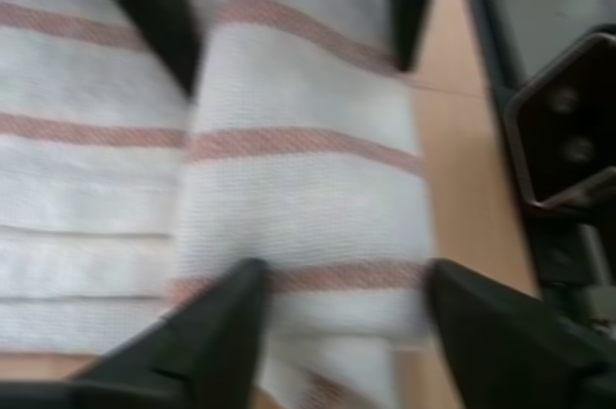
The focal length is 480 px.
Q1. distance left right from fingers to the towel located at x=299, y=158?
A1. Approximately 11 millimeters left.

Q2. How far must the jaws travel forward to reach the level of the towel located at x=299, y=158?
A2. Around 14 millimeters forward.

